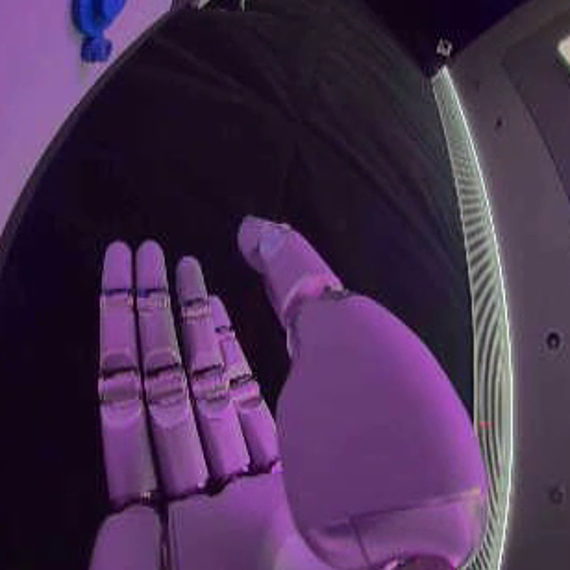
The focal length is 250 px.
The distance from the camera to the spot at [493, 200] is 1.57m.
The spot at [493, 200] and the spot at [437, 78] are 1.51m apart.
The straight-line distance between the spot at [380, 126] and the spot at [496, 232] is 1.19m.
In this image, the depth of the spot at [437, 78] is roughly 2.24m.
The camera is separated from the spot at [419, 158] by 1.40m.
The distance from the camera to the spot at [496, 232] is 1.51m.
